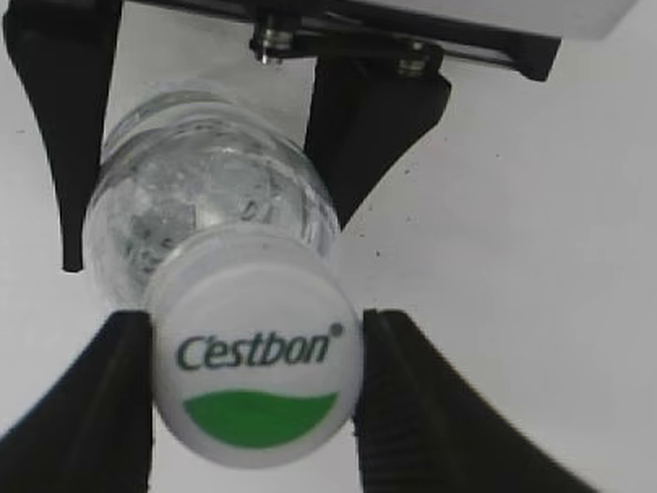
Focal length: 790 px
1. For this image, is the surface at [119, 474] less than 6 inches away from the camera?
yes
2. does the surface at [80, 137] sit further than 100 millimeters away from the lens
yes
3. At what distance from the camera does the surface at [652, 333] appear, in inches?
13.0 inches
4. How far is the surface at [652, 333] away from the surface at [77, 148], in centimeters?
24.7 centimeters
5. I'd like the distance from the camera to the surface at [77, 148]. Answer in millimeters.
174 millimeters
